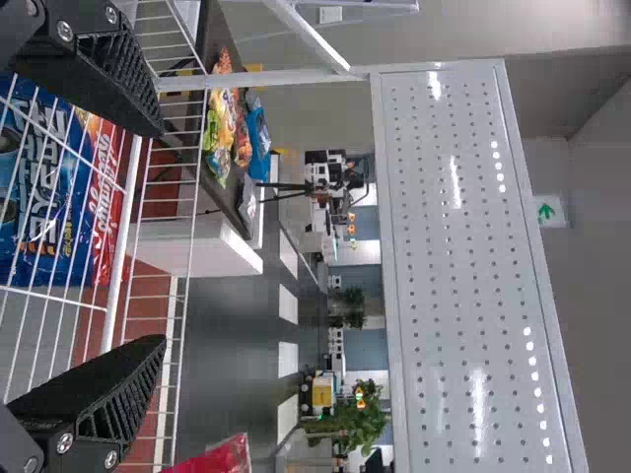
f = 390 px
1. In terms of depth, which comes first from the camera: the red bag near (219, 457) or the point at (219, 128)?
red bag near (219, 457)
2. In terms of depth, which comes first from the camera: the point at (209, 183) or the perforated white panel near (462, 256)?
perforated white panel near (462, 256)
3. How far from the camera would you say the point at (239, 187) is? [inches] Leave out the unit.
64.8
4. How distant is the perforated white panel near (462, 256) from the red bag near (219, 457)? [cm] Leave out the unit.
34.8
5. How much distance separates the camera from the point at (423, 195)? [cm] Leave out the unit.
49.2
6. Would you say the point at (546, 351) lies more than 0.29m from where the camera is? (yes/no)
yes
